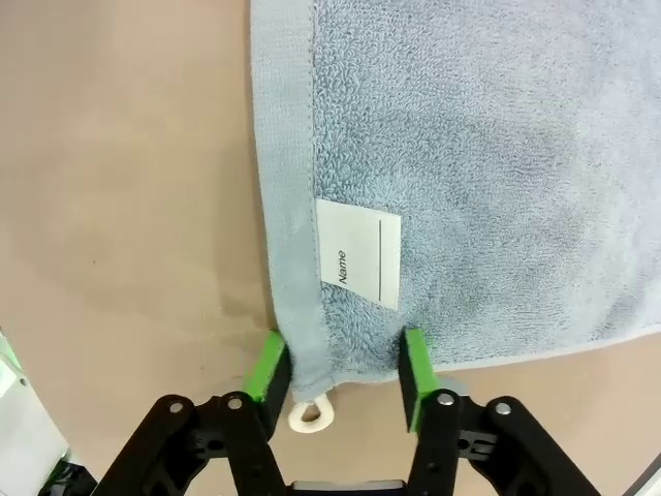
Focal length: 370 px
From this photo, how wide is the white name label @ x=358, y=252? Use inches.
1.1 inches
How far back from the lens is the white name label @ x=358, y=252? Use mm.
131 millimeters
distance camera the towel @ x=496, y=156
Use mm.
121 millimeters
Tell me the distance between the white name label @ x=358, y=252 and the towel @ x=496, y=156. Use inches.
2.4 inches
